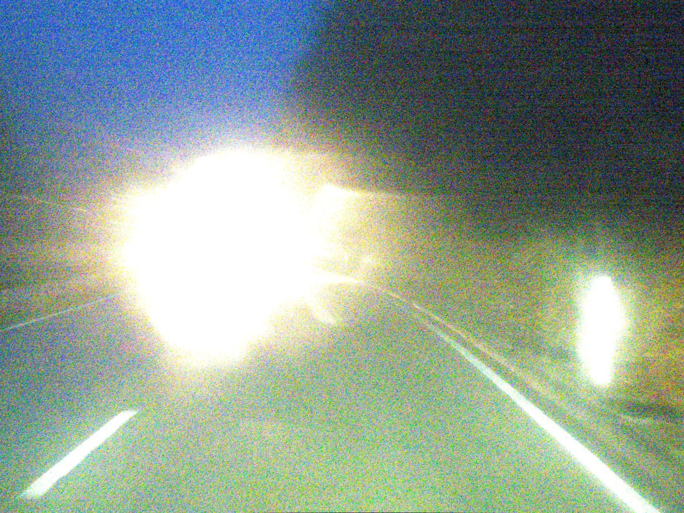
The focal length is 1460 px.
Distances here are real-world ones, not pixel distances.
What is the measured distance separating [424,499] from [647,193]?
19.4 meters

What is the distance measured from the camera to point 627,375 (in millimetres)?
14798

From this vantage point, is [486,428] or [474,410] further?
[474,410]

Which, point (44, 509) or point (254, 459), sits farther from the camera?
point (254, 459)

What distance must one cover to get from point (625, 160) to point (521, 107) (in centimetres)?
1152

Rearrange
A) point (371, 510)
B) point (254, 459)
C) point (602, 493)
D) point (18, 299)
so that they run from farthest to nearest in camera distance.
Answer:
point (18, 299)
point (254, 459)
point (602, 493)
point (371, 510)

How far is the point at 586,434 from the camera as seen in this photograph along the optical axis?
11.0m

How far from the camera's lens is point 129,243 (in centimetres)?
5173

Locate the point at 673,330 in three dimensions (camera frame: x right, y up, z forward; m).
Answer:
(4.14, -0.92, 18.23)

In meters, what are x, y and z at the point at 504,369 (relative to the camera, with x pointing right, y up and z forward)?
(1.86, -1.28, 16.75)

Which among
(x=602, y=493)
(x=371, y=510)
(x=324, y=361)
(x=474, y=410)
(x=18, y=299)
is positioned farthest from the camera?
(x=18, y=299)

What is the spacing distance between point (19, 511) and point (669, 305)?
13633 mm

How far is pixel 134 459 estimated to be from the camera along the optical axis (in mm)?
10002

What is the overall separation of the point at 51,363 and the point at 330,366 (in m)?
3.18

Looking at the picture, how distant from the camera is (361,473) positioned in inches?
364

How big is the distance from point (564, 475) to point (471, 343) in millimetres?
11680

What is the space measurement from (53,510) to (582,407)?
587 cm

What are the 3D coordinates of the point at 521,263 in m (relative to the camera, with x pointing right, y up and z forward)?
(4.65, -0.18, 37.92)

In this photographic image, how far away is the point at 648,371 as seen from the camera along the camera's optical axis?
1504 centimetres

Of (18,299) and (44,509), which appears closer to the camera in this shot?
(44,509)

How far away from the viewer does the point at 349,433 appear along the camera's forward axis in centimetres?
1119

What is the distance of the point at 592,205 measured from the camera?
31680mm

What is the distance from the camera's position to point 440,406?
1281cm
